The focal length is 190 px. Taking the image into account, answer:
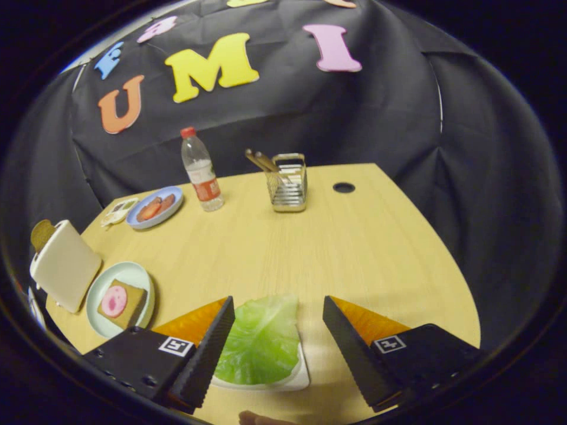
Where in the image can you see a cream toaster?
[68,265]

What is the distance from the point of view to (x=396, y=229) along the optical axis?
0.304 m

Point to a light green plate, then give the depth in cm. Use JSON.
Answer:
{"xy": [135, 274], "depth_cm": 26.0}

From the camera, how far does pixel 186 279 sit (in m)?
0.272

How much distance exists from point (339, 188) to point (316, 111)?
36.7 cm

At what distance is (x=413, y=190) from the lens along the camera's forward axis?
0.671 metres

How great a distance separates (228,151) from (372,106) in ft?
1.907

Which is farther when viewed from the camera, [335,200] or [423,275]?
[335,200]

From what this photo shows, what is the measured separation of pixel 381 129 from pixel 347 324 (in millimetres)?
724

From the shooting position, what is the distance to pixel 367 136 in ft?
1.988

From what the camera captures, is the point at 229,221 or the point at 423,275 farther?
the point at 229,221

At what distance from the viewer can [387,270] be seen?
23.6cm

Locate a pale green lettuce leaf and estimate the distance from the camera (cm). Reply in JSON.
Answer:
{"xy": [261, 339], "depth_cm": 16.1}

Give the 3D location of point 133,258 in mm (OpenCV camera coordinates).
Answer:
(-352, 122, 329)

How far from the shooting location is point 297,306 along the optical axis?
212 millimetres

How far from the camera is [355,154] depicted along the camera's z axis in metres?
0.662

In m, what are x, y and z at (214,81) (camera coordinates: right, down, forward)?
(-0.253, -0.564, 0.504)

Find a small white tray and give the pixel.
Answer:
(300,372)

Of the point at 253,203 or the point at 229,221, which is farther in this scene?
the point at 253,203

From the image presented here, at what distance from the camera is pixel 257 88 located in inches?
20.81

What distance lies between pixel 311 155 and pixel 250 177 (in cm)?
26.0
